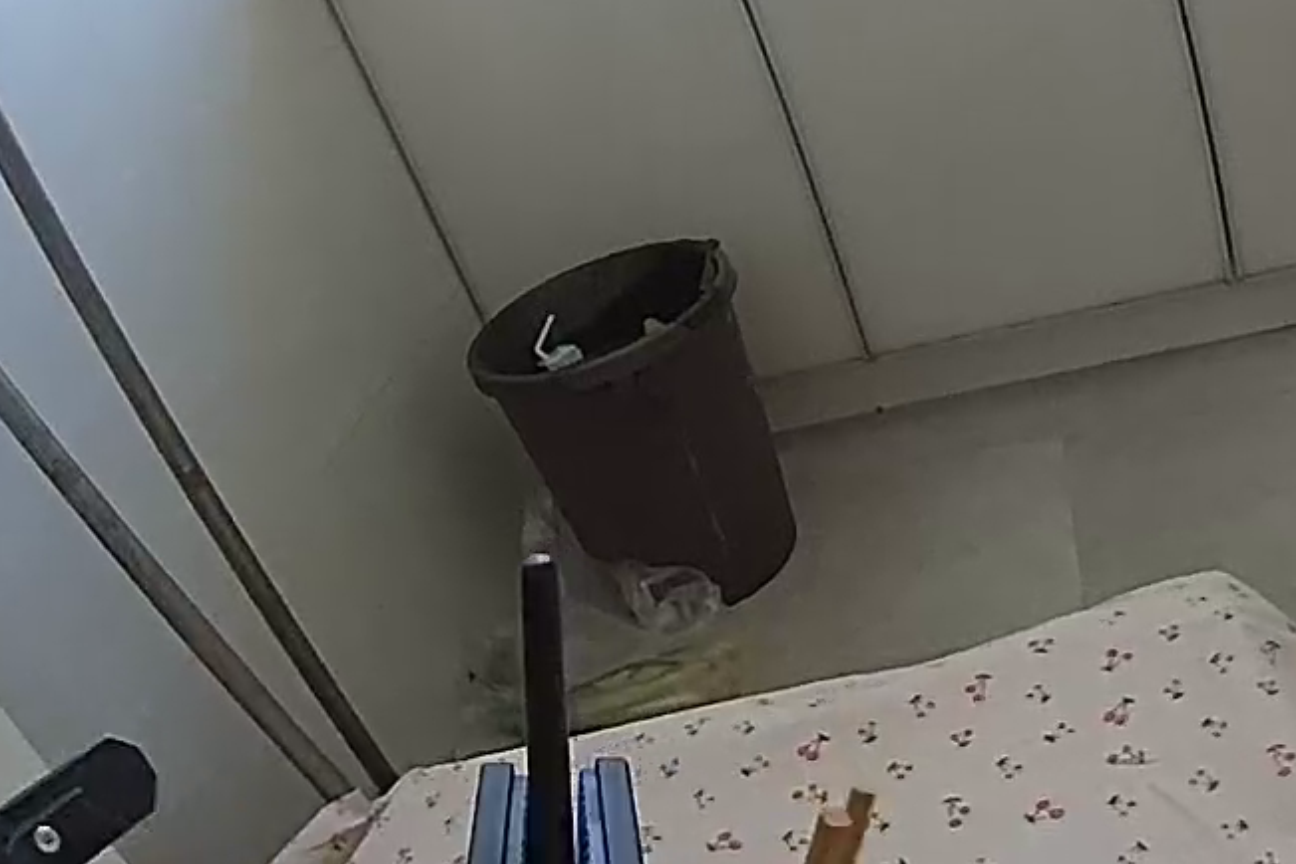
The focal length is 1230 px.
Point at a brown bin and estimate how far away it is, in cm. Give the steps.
Pixel: (649, 440)
Endpoints: (533, 461), (762, 406)
Size in pixels = √((762 - 533)² + (461 - 406)²) = 236 px
Actual size ≈ 21.4 cm
Depth = focal length × actual size / size in pixels = 1230 × 21.4 / 236 = 111.5 cm
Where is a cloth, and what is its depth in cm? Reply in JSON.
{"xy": [1179, 855], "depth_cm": 44.2}
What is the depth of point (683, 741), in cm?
63.0
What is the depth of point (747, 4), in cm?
107.2
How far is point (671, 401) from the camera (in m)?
1.039
